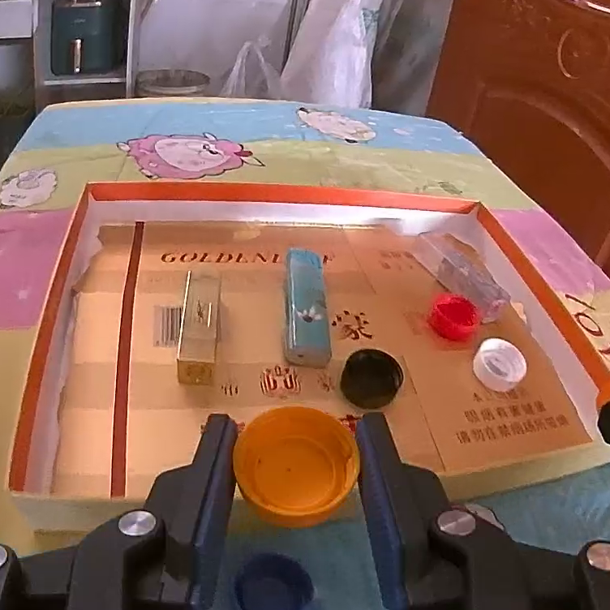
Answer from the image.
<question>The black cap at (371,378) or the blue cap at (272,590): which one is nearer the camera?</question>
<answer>blue cap</answer>
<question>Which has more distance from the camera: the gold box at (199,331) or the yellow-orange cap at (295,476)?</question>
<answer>gold box</answer>
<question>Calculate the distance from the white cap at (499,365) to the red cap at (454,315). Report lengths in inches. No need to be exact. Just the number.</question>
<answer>2</answer>
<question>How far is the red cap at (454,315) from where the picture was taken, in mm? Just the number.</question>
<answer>298</answer>
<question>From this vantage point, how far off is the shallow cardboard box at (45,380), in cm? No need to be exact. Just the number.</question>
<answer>20</answer>
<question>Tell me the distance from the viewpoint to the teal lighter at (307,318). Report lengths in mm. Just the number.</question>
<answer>263</answer>
